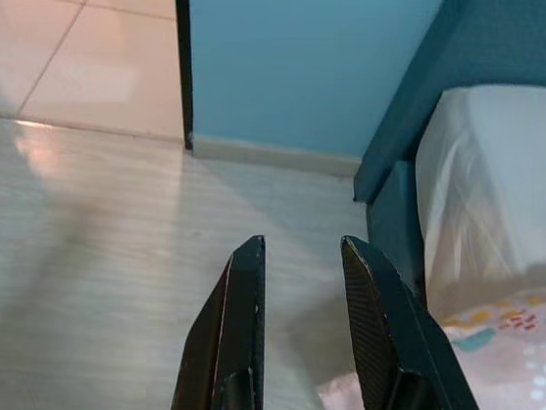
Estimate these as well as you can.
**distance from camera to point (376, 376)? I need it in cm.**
7.8 centimeters

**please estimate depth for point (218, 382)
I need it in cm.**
6.6 centimeters

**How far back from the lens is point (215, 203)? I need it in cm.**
92.7 centimeters

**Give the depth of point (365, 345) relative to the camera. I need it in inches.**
3.4 inches

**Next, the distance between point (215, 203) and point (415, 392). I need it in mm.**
873 millimeters

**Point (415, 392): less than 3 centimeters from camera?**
nope

